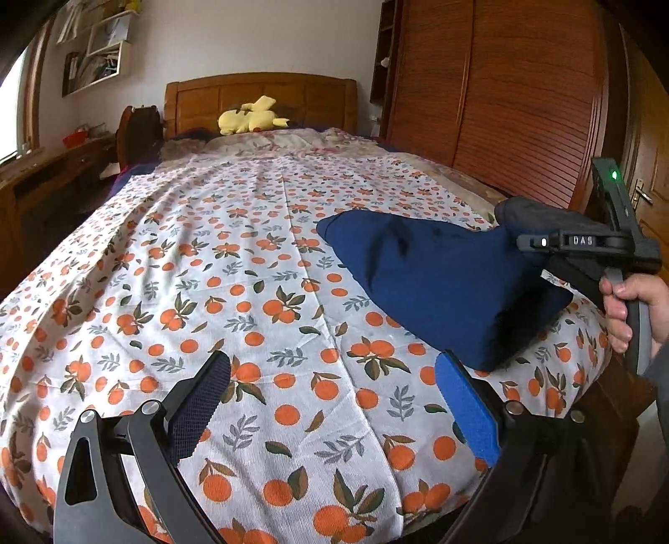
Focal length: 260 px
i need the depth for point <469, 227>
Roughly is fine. About 58 cm
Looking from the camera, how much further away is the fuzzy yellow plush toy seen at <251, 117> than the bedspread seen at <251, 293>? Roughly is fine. About 107 cm
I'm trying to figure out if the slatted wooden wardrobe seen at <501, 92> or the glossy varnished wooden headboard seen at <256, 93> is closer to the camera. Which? The slatted wooden wardrobe
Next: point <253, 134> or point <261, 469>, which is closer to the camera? Point <261, 469>
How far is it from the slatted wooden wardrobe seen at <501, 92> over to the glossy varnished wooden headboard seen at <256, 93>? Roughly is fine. About 158 cm
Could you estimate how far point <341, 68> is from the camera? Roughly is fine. About 156 cm
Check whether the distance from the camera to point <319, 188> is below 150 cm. Yes
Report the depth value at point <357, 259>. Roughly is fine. About 35 cm
